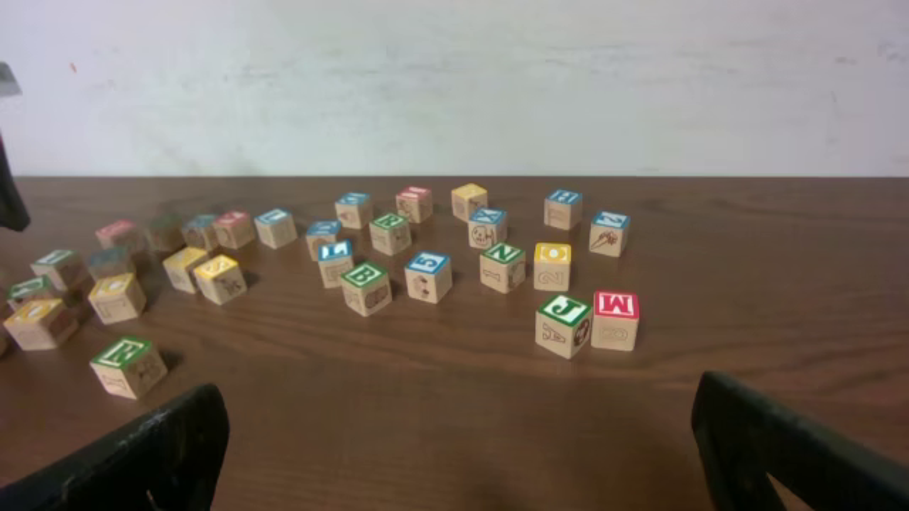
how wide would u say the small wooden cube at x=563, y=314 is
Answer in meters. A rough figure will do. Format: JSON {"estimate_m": 0.04}
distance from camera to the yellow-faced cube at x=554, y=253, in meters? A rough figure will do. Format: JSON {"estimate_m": 0.39}
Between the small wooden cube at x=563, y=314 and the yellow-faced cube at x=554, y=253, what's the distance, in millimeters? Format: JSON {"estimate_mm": 81}
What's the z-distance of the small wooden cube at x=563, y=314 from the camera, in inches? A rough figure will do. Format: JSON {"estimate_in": 13}
